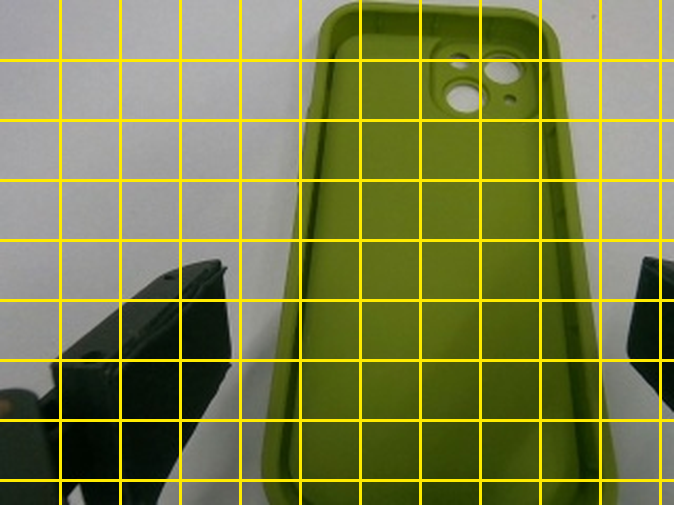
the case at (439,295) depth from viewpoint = 4.7 in
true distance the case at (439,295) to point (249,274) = 2.0 in
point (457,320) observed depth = 4.6 in
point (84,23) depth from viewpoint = 6.7 in
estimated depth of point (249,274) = 5.0 in
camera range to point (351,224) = 5.1 in
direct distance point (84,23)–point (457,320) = 6.5 in
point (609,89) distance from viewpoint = 5.6 in
